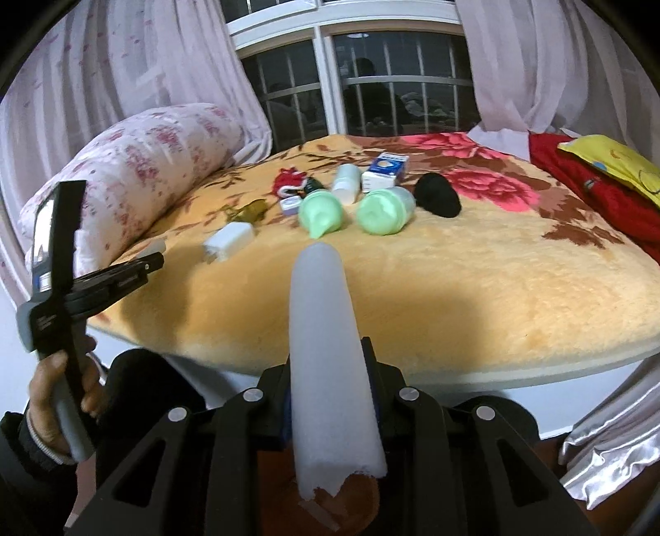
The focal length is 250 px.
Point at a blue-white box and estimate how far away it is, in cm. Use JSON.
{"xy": [386, 167], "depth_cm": 38.0}
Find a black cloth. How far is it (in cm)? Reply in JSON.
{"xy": [437, 196], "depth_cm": 29.7}
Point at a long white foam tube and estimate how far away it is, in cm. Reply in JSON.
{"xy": [326, 351], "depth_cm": 9.7}
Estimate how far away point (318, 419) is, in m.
0.073
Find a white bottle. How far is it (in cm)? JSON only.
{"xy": [347, 184], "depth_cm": 35.5}
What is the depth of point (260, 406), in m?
0.075
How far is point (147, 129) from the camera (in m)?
0.367
